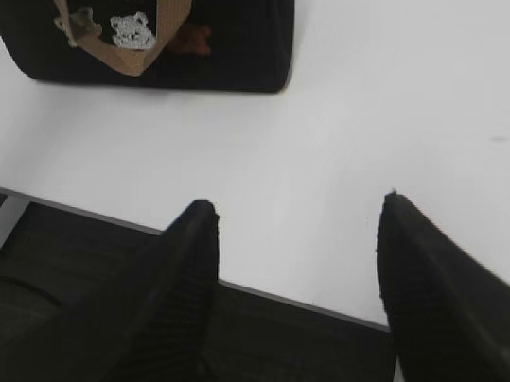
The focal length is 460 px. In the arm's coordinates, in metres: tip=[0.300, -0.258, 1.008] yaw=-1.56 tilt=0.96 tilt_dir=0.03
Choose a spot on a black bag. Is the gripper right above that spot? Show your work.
Black bag: pixel (228, 3)
Where the gripper would land: (302, 347)
Error right in the picture ≈ -0.054 m
Error up in the picture ≈ 0.232 m
Picture right, in the arm's axes = (cos(yaw), sin(yaw)) = (cos(-1.56), sin(-1.56)) = (0.011, -1.000)
Picture up, in the arm's axes = (-sin(yaw), cos(yaw)) = (1.000, 0.011)
Move = error right × picture right + error up × picture up = -0.054 × (0.011, -1.000) + 0.232 × (1.000, 0.011) = (0.231, 0.057) m
Goal = tip + move = (0.300, -0.258) + (0.231, 0.057) = (0.531, -0.201) m
Length of the move = √(0.231² + 0.057²) = 0.238 m
Lined up (within 0.02 m)? 0.238 ≥ 0.02, so no
